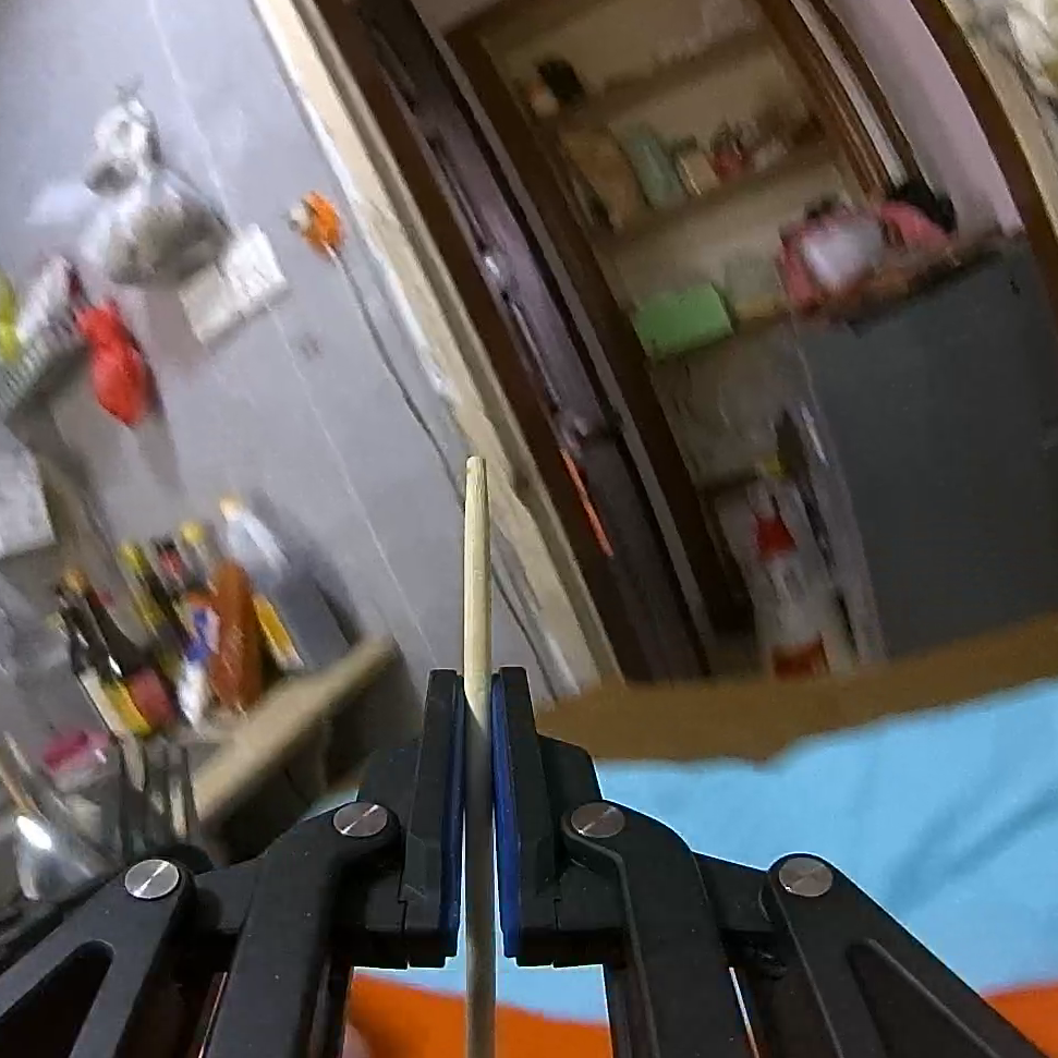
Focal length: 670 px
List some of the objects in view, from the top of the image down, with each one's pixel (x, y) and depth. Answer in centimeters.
- clear plastic bag: [148, 227]; 72.7 cm
- green plastic box: [692, 318]; 167.9 cm
- red plastic bag: [120, 373]; 86.4 cm

